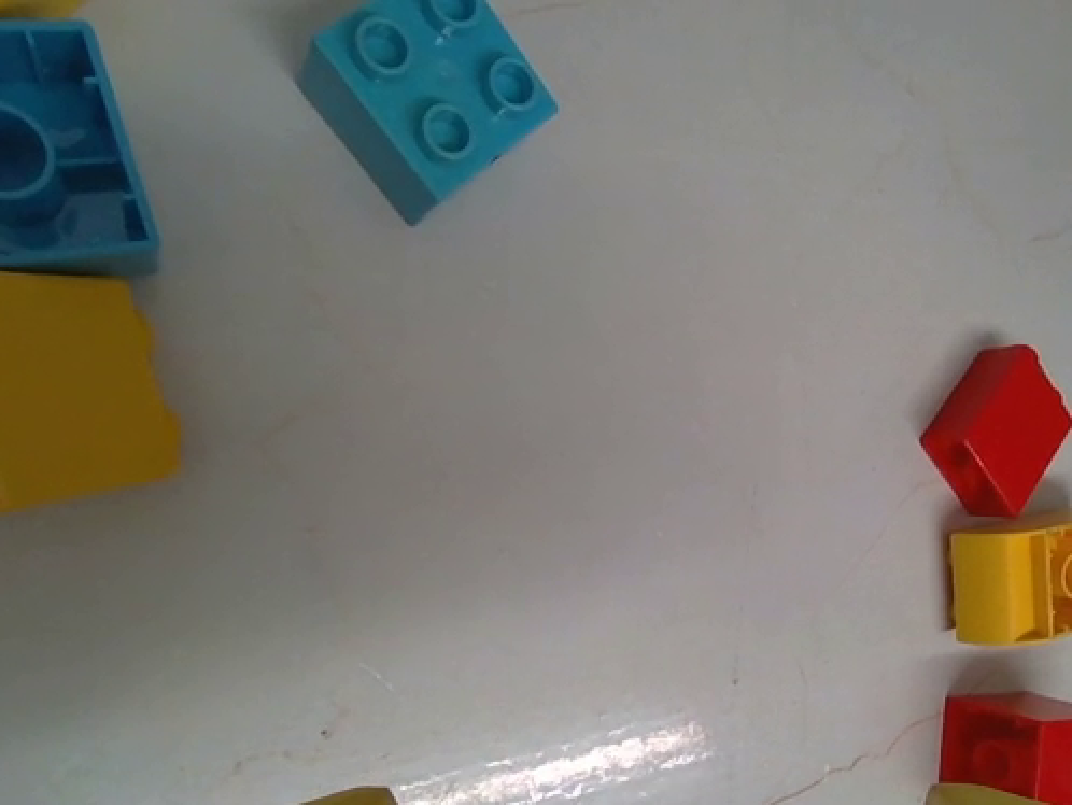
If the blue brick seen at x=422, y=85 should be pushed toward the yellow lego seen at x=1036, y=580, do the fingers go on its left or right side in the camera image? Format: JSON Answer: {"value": "left"}
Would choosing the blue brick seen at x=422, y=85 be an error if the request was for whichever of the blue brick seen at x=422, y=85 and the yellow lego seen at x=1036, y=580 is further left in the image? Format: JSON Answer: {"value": "no"}
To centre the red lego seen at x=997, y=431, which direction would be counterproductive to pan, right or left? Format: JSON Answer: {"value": "left"}
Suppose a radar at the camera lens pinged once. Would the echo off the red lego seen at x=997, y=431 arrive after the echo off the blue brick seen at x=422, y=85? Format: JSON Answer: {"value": "yes"}
